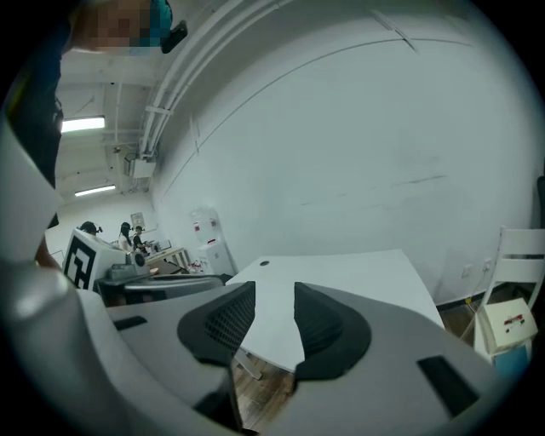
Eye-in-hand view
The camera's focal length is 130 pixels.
Q: Who is nearer to the camera, pixel (333,308) or pixel (329,192)?
A: Pixel (333,308)
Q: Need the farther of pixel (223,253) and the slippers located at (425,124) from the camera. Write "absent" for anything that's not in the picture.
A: absent
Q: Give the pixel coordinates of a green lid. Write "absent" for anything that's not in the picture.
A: absent
